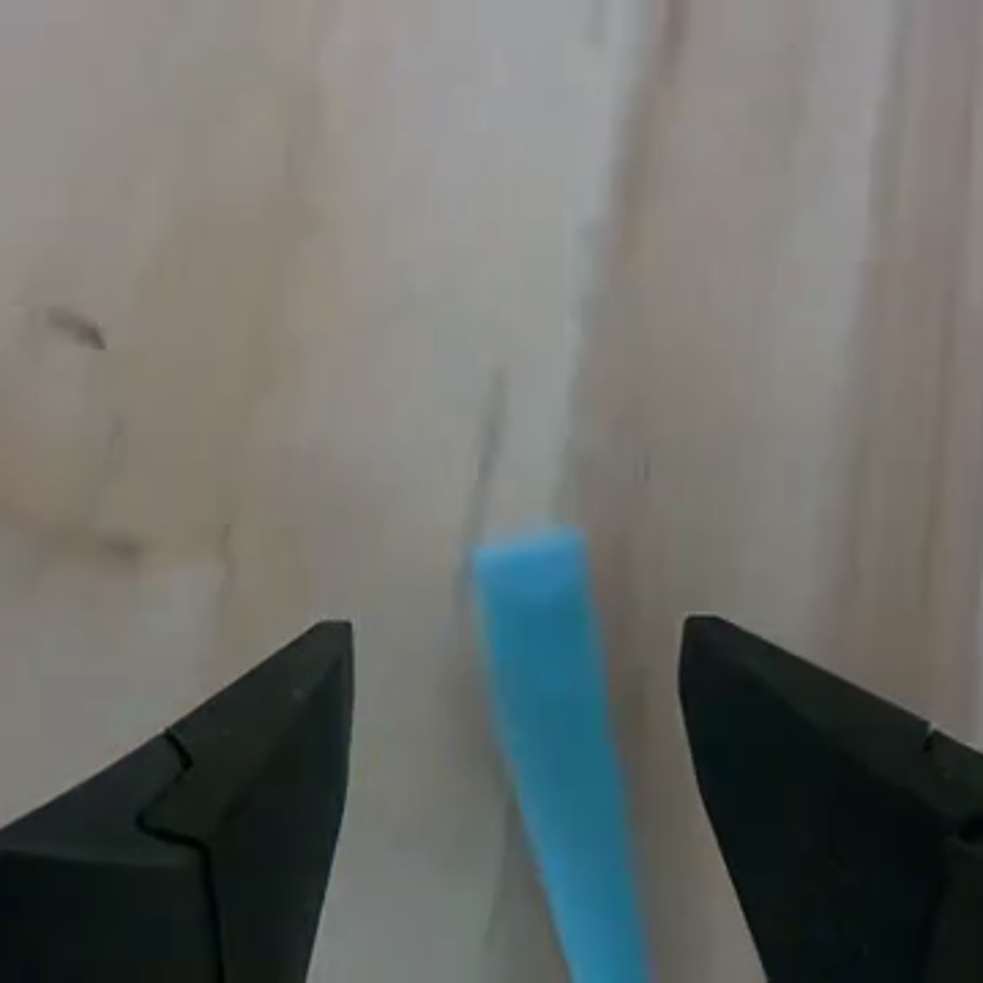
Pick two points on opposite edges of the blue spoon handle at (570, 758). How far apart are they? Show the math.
Real size ~ 1.6 cm
Endpoints: (506, 770), (616, 751)
Size in the image = sqrt((616 - 506)**2 + (770 - 751)**2) = 112 px
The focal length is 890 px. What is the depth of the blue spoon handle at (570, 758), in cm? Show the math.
Distance from the camera = focal length * real size / size in the image = 890 * 1.6 / 112 = 12.7 cm
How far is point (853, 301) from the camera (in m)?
0.142
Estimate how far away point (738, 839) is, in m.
0.090
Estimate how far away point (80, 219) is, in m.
0.120
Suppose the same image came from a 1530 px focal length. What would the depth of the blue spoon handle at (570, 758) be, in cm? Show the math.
Distance from the camera = focal length * real size / size in the image = 1530 * 1.6 / 112 = 21.9 cm
